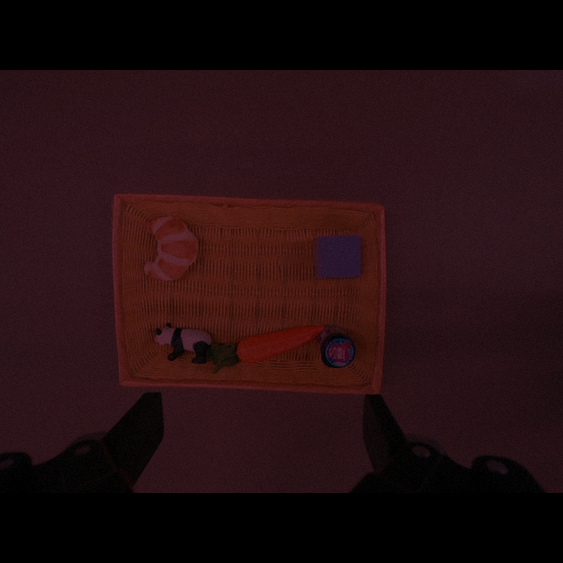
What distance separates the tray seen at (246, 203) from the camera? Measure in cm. 49.2 cm
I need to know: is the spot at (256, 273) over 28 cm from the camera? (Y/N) Y
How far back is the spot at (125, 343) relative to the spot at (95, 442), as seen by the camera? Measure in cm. 40.0 cm
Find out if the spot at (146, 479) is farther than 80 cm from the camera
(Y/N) N
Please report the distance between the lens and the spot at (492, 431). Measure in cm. 58.4 cm
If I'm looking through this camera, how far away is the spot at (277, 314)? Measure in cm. 56.1 cm
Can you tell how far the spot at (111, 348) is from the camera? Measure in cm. 56.5 cm
